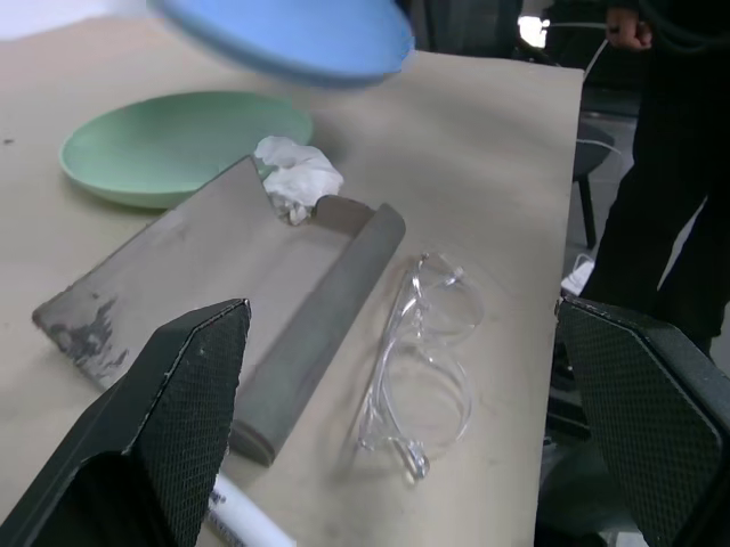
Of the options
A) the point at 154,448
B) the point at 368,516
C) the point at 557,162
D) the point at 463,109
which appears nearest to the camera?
the point at 154,448

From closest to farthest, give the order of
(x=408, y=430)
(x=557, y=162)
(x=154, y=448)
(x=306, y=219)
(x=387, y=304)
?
(x=154, y=448), (x=408, y=430), (x=387, y=304), (x=306, y=219), (x=557, y=162)

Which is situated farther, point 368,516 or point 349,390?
point 349,390

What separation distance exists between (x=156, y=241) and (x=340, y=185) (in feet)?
0.444

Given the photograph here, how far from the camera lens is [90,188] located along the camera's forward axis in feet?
0.992

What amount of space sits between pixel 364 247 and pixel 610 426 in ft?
0.552

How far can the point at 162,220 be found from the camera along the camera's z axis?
0.757 ft

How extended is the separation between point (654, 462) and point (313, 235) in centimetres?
24.6

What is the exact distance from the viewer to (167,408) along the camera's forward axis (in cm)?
6.4

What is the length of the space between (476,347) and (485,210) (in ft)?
0.427

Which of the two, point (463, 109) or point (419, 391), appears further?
point (463, 109)

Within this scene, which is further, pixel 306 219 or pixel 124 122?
pixel 124 122

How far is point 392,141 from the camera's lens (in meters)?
0.402

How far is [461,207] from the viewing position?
0.323 m

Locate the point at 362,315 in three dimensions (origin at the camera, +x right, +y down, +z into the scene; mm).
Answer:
(1, 22, 242)

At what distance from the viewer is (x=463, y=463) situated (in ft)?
0.590

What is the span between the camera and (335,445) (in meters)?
0.186

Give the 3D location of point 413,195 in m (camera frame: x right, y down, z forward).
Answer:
(0.040, -0.058, 0.336)

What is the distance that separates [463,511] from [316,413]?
7.1cm

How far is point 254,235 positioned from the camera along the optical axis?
0.289m

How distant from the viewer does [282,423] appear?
0.169 m

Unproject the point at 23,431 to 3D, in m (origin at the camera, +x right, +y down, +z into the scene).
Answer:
(-0.144, 0.068, 0.191)

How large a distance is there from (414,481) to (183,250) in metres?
0.163
